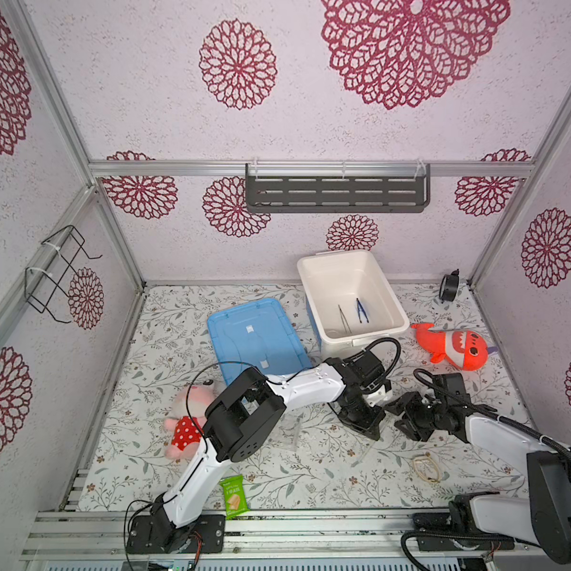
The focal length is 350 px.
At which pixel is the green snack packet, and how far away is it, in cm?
(236, 500), 78.6 cm
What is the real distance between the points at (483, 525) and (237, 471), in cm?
51.6
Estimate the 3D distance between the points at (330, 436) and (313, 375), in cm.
32.2
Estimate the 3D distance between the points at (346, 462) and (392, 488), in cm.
11.6
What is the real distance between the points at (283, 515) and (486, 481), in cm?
47.4
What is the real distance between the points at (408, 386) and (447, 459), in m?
0.206
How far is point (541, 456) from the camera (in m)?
0.458
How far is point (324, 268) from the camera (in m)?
1.120
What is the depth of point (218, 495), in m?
0.808
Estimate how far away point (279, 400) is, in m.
0.546
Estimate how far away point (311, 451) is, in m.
0.870
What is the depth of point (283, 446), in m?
0.878
